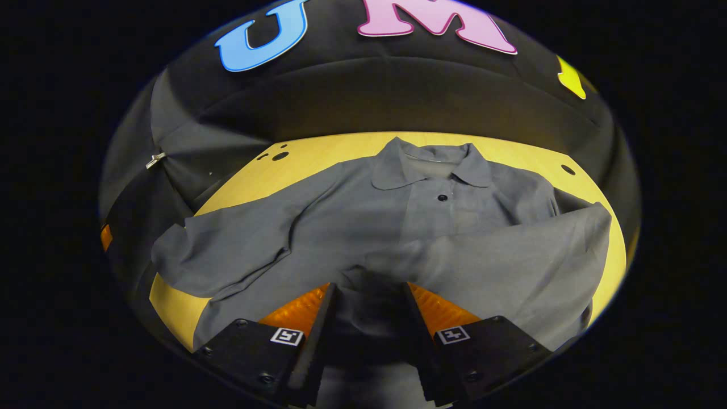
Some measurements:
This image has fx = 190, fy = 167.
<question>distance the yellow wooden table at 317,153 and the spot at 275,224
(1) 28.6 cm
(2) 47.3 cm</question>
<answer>(1)</answer>
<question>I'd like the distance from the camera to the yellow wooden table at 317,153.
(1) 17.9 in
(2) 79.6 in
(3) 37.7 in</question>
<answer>(1)</answer>
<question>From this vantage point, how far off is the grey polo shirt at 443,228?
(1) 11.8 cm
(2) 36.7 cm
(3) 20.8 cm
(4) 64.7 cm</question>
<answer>(3)</answer>
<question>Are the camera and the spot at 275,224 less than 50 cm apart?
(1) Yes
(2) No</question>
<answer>(1)</answer>
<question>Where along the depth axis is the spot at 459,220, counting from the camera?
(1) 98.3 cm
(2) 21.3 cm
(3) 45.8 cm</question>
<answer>(2)</answer>
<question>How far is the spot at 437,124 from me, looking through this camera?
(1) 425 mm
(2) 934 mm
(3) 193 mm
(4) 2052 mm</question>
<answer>(1)</answer>
